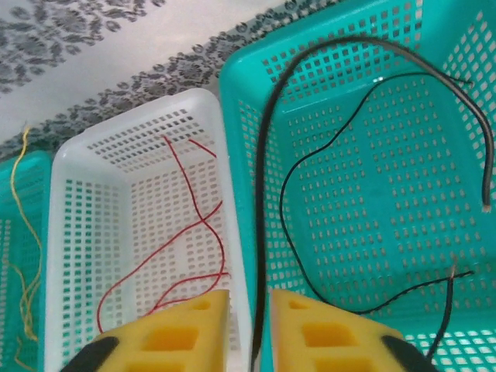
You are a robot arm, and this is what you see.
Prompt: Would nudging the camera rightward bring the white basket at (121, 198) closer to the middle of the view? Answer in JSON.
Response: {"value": "no"}

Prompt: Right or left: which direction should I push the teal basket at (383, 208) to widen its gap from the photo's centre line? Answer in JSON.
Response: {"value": "right"}

